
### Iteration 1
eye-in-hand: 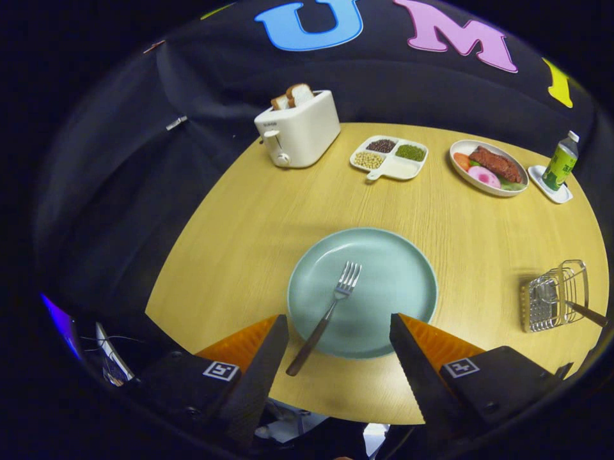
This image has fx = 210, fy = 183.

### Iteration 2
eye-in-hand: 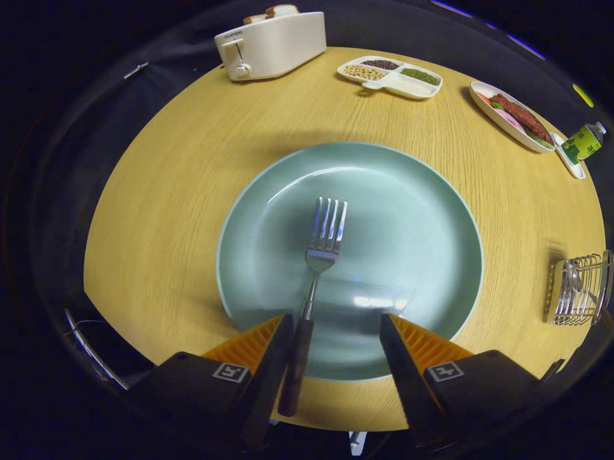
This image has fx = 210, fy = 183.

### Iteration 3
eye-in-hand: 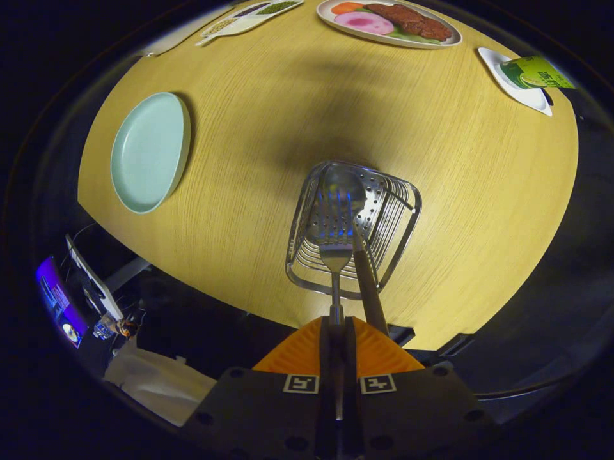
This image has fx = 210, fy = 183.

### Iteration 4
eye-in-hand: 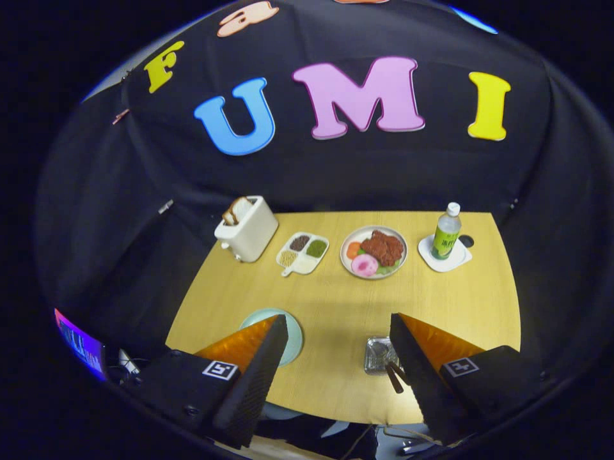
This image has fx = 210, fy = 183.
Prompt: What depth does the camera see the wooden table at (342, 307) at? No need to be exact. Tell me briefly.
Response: Maybe 0.52 meters.

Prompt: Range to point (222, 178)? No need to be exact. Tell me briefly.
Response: Somewhere near 0.89 meters.

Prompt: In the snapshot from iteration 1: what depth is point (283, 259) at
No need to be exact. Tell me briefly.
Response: 0.35 meters or so.

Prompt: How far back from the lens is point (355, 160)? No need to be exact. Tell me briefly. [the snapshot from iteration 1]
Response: Somewhere near 0.45 meters.

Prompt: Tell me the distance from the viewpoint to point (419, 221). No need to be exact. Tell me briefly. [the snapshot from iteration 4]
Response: I'd say 0.66 meters.

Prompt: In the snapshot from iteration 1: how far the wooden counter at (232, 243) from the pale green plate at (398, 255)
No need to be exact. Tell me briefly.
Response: I'd say 0.31 meters.

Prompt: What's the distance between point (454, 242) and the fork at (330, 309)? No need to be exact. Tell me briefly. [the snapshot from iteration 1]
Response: approx 0.23 meters

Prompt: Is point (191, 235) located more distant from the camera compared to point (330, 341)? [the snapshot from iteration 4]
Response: Yes

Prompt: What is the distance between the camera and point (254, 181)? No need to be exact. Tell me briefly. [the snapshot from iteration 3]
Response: Approximately 0.23 meters.

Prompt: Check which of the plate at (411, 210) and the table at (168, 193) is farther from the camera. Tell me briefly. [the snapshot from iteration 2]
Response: the table

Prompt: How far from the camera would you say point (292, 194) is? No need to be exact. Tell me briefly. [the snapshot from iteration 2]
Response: About 0.18 meters.

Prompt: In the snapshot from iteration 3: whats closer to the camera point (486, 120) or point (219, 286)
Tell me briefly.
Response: point (486, 120)

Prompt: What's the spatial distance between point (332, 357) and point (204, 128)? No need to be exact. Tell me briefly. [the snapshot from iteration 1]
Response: Looks like 1.03 meters.

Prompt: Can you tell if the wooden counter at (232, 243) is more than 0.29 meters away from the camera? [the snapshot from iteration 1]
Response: Yes

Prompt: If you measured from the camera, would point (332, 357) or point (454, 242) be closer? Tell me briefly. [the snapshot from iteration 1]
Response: The closer one is point (332, 357).

